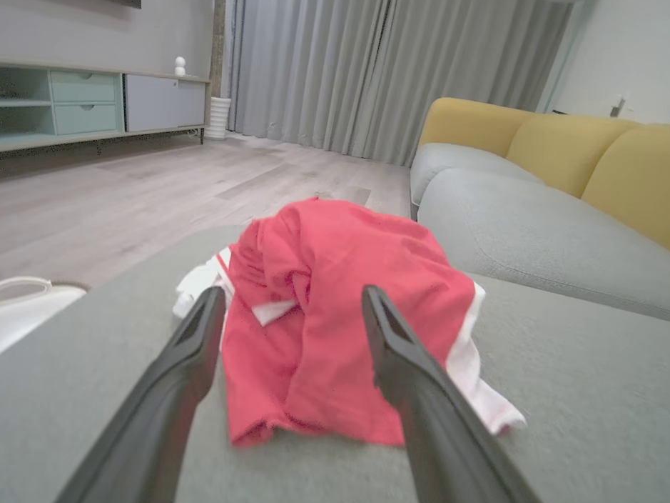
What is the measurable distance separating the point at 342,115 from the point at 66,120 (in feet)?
8.535

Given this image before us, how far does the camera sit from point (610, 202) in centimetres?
137.9

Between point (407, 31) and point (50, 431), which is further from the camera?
point (407, 31)

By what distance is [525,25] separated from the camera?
318.2cm

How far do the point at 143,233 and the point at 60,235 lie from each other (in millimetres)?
267

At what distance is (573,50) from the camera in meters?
2.875

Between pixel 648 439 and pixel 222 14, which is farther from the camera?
pixel 222 14

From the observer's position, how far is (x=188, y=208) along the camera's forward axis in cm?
150.6

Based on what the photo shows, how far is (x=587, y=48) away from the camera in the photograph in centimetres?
263.9

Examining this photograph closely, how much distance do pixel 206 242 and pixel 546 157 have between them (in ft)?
6.885

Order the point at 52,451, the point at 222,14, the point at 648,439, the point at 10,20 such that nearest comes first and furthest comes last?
the point at 52,451 → the point at 648,439 → the point at 10,20 → the point at 222,14

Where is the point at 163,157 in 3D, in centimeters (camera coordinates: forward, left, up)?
(224.4, 114.8, 63.4)

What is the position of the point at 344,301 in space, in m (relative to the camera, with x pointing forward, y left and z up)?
(0.209, -0.006, -0.030)

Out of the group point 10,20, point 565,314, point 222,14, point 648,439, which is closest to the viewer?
point 648,439

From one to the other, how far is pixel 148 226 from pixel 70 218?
29.2 centimetres

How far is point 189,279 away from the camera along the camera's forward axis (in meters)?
0.286

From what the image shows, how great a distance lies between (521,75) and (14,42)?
3697 mm

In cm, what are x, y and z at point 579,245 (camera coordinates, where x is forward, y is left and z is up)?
(74.9, -48.6, 1.1)

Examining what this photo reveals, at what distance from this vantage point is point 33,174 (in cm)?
151.2

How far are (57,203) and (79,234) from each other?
0.334m

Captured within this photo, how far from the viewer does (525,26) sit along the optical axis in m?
3.185

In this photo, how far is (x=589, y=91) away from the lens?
2461 millimetres

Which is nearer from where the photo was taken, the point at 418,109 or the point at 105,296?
the point at 105,296
